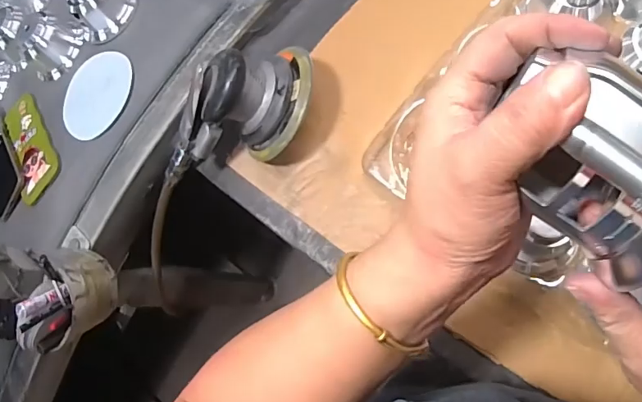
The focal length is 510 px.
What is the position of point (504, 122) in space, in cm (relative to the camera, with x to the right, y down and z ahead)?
(5.8, -2.6, 15.4)

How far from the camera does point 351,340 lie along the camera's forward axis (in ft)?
0.760

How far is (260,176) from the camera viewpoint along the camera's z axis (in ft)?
1.793

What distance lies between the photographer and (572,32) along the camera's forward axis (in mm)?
166

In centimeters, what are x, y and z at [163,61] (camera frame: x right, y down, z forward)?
(-20.6, -17.3, 60.2)

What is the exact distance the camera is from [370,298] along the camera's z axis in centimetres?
22.3

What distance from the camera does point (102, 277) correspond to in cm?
55.1

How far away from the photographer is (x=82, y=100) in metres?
0.617

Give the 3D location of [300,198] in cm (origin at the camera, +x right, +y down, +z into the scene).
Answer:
(-2.1, -0.3, 53.0)

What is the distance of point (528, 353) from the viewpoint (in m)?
0.439

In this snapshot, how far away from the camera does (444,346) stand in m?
0.478

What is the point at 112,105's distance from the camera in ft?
1.963
